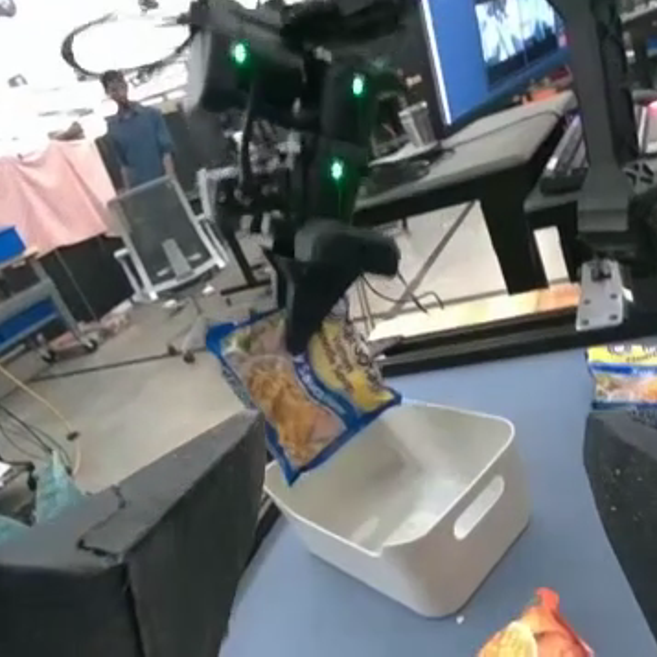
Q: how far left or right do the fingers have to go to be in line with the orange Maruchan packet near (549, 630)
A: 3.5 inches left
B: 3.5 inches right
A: B
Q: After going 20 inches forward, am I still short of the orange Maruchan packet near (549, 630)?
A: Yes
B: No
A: B
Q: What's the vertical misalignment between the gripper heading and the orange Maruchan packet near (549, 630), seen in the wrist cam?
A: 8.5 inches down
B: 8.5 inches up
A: A
